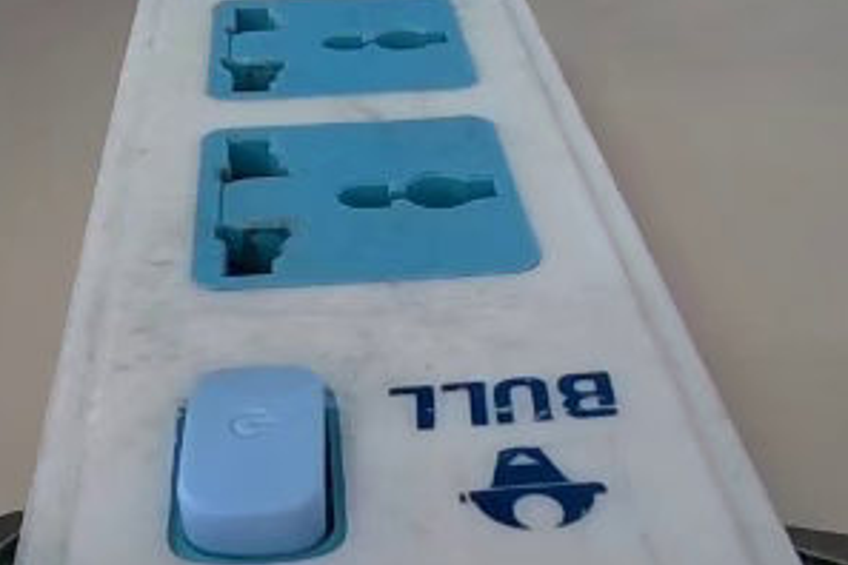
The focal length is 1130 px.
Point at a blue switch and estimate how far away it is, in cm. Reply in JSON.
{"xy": [249, 483], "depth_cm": 7.8}
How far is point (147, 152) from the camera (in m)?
0.121
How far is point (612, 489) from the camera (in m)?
0.080
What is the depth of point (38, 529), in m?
0.080
